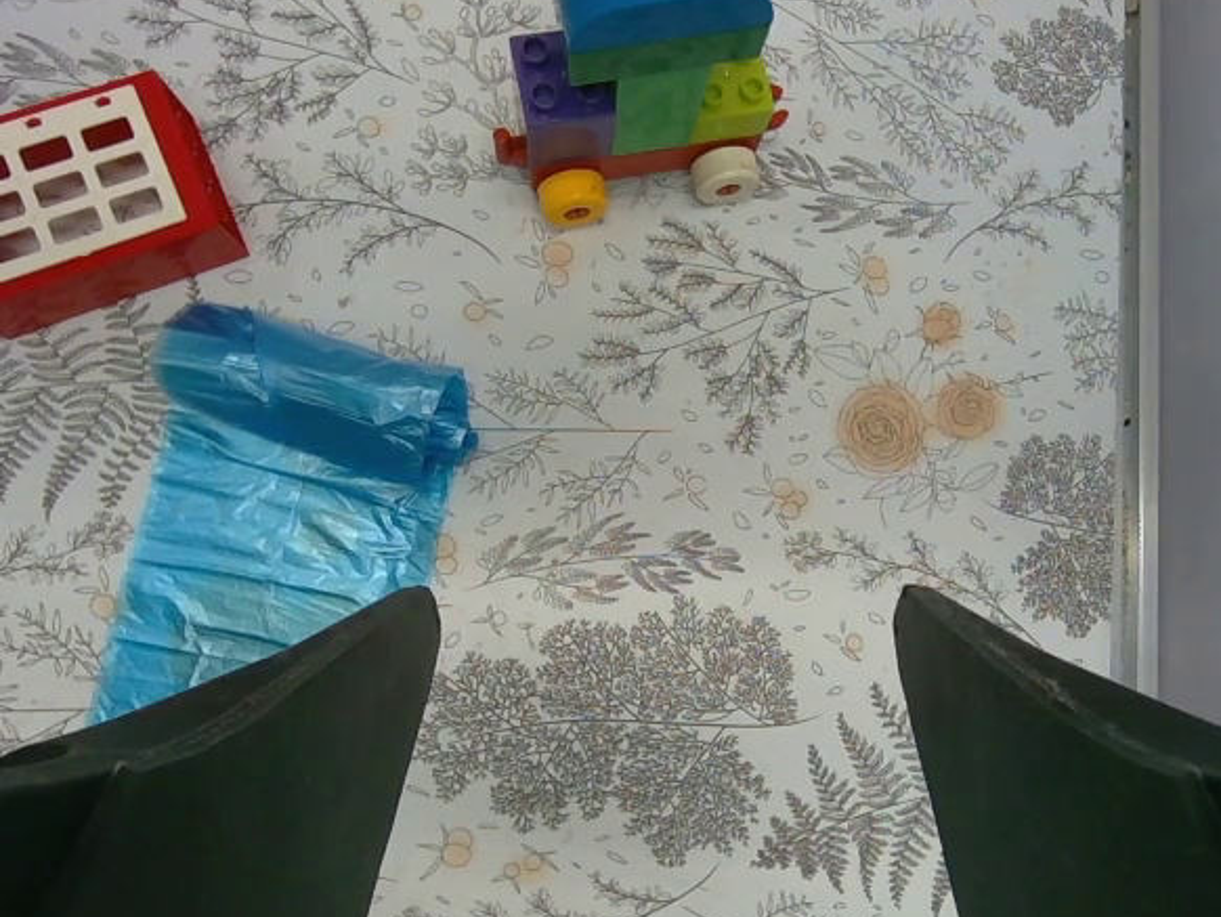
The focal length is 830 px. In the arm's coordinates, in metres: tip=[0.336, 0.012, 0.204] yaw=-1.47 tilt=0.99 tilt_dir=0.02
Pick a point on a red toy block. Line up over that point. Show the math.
Red toy block: at (114, 206)
Going straight down, the gripper lands at: (615, 601)
Offset right in the image ≈ -0.185 m
Offset up in the image ≈ 0.142 m
Image right, in the arm's axes = (cos(yaw), sin(yaw)) = (cos(-1.47), sin(-1.47)) = (0.101, -0.995)
Image up, in the arm's axes = (-sin(yaw), cos(yaw)) = (0.995, 0.101)
Move = offset right × image right + offset up × image up = -0.185 × (0.101, -0.995) + 0.142 × (0.995, 0.101) = (0.123, 0.198) m
New position = tip + move = (0.336, 0.012) + (0.123, 0.198) = (0.459, 0.210) m
Length of the move = √(0.123² + 0.198²) = 0.233 m
Lined up before the move (within 0.02 m)? 0.233 ≥ 0.02, so no
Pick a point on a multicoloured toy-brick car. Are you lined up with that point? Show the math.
Multicoloured toy-brick car: at (651, 82)
Going straight down, the gripper lands at: (615, 601)
Offset right in the image ≈ 0.006 m
Offset up in the image ≈ 0.171 m
Image right, in the arm's axes = (cos(yaw), sin(yaw)) = (cos(-1.47), sin(-1.47)) = (0.101, -0.995)
Image up, in the arm's axes = (-sin(yaw), cos(yaw)) = (0.995, 0.101)
Move = offset right × image right + offset up × image up = 0.006 × (0.101, -0.995) + 0.171 × (0.995, 0.101) = (0.171, 0.011) m
New position = tip + move = (0.336, 0.012) + (0.171, 0.011) = (0.507, 0.023) m
Length of the move = √(0.171² + 0.011²) = 0.171 m
Lined up (within 0.02 m)? 0.171 ≥ 0.02, so no
